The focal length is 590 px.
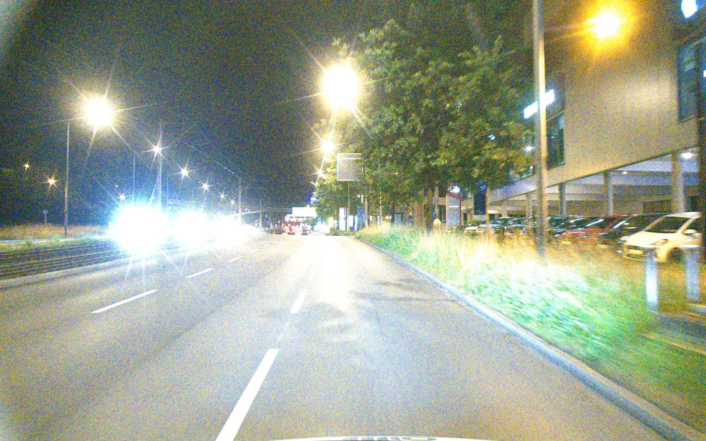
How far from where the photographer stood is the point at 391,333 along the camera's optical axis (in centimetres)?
812

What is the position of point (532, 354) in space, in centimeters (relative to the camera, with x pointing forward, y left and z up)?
(689, -201, -153)

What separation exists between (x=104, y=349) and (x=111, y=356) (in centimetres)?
47

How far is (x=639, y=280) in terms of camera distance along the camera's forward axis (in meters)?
7.50

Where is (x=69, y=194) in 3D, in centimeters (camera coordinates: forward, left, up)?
(6904, 3365, 242)

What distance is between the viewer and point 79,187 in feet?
240

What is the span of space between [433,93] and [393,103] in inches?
108

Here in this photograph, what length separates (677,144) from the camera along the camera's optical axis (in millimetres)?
23729

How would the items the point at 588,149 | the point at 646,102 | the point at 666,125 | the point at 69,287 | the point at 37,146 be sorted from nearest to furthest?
the point at 69,287
the point at 666,125
the point at 646,102
the point at 588,149
the point at 37,146

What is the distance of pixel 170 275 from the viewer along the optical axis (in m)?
16.0

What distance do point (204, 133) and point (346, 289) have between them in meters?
26.1

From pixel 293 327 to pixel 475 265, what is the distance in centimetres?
498

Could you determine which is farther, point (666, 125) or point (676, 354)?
point (666, 125)

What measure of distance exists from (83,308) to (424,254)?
41.9 feet

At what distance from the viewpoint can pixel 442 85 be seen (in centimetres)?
2173

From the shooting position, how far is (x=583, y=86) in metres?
32.3

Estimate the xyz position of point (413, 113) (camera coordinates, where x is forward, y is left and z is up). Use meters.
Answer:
(23.50, -2.16, 3.92)

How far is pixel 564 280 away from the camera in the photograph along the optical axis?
26.3 ft

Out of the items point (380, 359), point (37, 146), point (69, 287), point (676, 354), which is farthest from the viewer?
point (37, 146)

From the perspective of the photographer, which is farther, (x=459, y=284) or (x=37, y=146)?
(x=37, y=146)

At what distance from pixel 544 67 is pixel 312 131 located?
14919mm

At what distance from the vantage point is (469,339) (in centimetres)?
779

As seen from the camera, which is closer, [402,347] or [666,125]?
[402,347]
